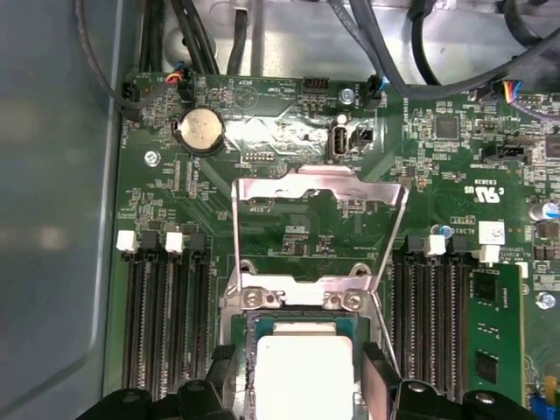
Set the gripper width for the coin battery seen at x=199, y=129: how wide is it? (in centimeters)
2.2 centimeters

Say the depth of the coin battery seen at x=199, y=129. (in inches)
6.5 inches

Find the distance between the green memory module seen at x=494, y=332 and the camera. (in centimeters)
14.5 centimeters

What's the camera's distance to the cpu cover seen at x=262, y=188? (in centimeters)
16.6 centimeters

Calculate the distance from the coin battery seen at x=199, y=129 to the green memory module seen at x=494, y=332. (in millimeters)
158 millimeters

